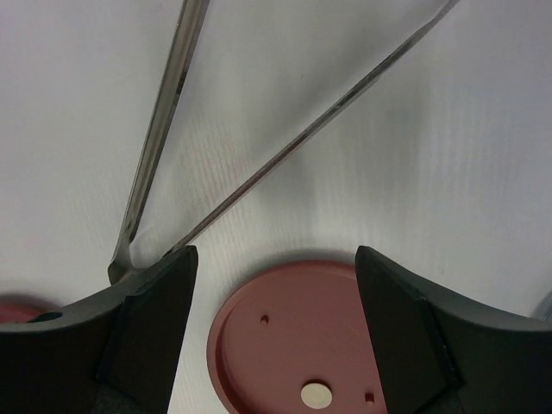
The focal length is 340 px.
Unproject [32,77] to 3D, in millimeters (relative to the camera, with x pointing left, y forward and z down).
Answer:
(137, 186, -74)

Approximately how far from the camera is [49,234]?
0.725 feet

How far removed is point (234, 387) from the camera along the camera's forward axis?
9.21 inches

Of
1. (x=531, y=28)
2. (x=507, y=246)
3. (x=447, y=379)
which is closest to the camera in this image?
(x=447, y=379)

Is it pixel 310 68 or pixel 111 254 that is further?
pixel 111 254

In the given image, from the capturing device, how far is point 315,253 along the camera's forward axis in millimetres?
200

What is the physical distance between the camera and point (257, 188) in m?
0.191

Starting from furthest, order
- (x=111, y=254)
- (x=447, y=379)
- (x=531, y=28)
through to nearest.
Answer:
(x=111, y=254), (x=531, y=28), (x=447, y=379)

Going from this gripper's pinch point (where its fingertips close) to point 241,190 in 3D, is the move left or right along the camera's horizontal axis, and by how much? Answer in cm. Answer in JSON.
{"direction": "left", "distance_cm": 2.0}

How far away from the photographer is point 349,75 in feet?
0.538

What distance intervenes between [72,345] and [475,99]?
18.2cm

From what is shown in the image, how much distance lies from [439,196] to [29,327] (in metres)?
0.178

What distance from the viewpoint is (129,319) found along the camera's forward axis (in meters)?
0.084

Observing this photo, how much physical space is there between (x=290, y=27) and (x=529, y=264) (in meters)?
0.178

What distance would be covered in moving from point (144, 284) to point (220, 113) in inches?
4.26

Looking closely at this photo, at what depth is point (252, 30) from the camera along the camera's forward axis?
16.3 centimetres

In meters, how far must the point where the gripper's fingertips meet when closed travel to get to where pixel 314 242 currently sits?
0.053

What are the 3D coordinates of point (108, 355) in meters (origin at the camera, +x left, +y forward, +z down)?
(0.038, 0.074, 0.032)

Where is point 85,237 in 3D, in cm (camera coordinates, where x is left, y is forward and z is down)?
(12.6, 21.8, 1.8)

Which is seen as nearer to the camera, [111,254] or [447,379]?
[447,379]

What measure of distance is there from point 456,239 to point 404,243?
0.028 metres

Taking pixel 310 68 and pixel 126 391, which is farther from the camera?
pixel 310 68

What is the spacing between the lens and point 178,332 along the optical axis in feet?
0.406

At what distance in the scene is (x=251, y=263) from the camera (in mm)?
208

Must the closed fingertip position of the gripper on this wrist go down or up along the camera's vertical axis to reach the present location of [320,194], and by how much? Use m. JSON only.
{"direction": "up", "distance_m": 0.028}

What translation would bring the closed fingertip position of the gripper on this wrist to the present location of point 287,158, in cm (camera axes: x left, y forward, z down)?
(-0.6, 3.3, -4.8)

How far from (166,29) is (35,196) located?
136mm
